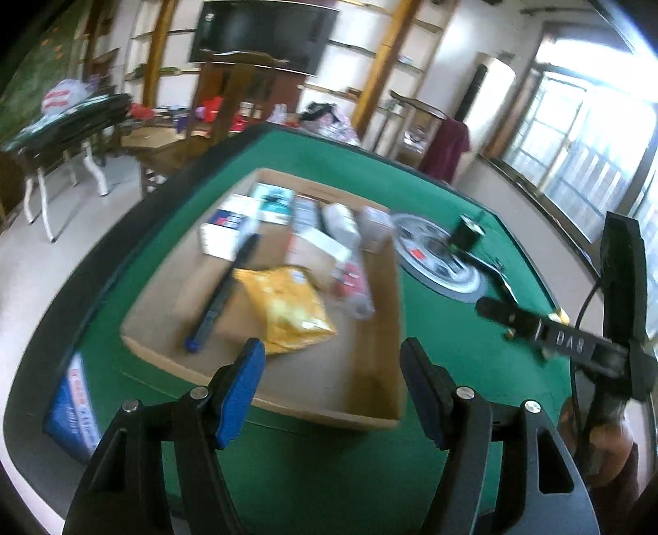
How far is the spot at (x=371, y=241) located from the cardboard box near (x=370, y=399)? 193 millimetres
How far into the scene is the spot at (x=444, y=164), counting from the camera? 1149 millimetres
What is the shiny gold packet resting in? A shallow cardboard tray
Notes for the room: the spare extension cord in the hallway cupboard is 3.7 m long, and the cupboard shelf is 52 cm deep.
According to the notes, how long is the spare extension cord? The spare extension cord is 3.7 m long.
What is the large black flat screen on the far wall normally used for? It is normally used for watching shows and videos.
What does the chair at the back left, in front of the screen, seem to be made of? It seems to be made of wood.
